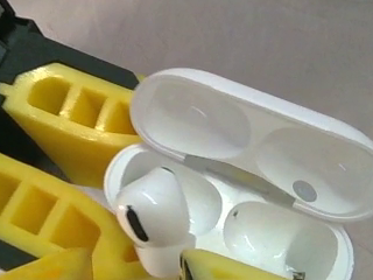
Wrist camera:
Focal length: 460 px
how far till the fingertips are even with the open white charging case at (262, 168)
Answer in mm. Estimated 20 millimetres.
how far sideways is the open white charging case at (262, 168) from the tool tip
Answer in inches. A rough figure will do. Around 1 inch right.
